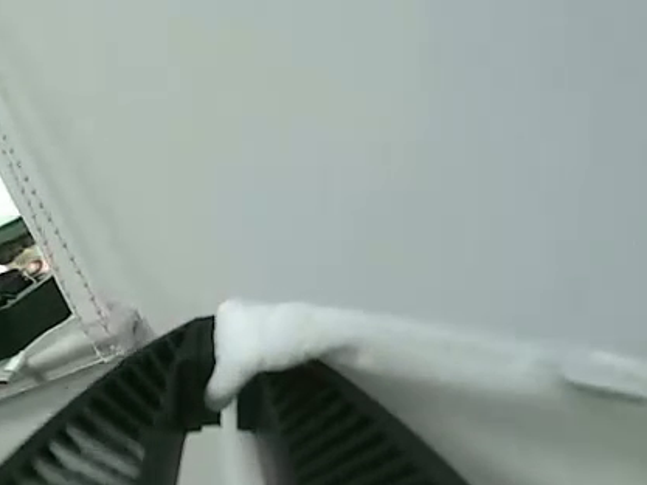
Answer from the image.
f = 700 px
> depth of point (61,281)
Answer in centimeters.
It's about 60.2 centimeters away.
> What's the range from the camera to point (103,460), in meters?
Depth: 0.094 meters.
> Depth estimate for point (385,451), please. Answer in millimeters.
It's about 99 millimeters away.
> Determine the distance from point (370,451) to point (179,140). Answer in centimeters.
Around 48.1 centimeters, point to point.
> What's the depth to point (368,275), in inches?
It's 22.3 inches away.
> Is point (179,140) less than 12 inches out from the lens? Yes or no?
No
